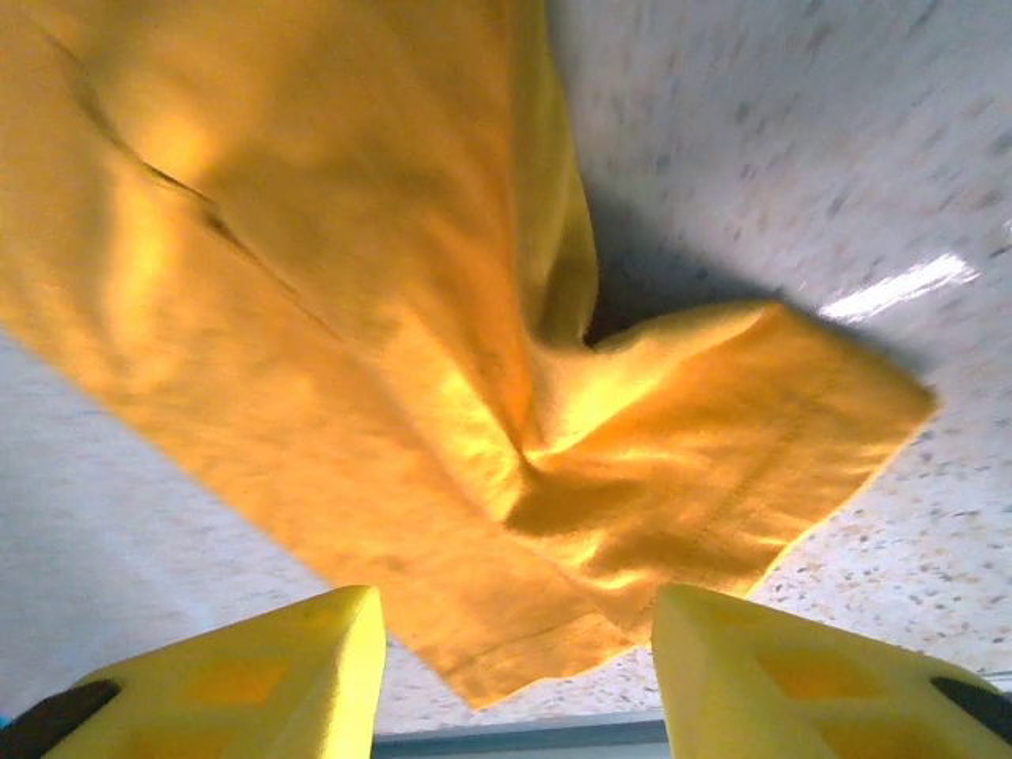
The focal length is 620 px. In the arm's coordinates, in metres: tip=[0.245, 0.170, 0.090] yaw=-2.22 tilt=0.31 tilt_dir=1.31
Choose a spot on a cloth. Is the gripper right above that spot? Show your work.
Cloth: at (296, 237)
Going straight down, the gripper lands at: (588, 405)
Gap right in the picture ≈ -0.085 m
Gap up in the picture ≈ 0.025 m
Picture right, in the arm's axes = (cos(yaw), sin(yaw)) = (cos(-2.22), sin(-2.22)) = (-0.605, -0.797)
Picture up, in the arm's axes = (-sin(yaw), cos(yaw)) = (0.797, -0.605)
Move = gap right · picture right + gap up · picture up = -0.085 · (-0.605, -0.797) + 0.025 · (0.797, -0.605) = (0.071, 0.053) m
Target = tip + move = (0.245, 0.170) + (0.071, 0.053) = (0.316, 0.223) m
Length of the move = √(0.071² + 0.053²) = 0.089 m
Lined up (within 0.02 m)? 0.089 ≥ 0.02, so no
